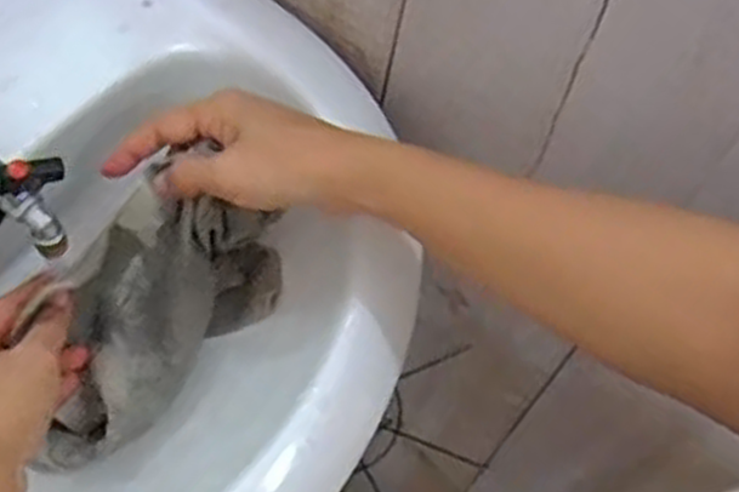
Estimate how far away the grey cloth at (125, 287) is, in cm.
55.3
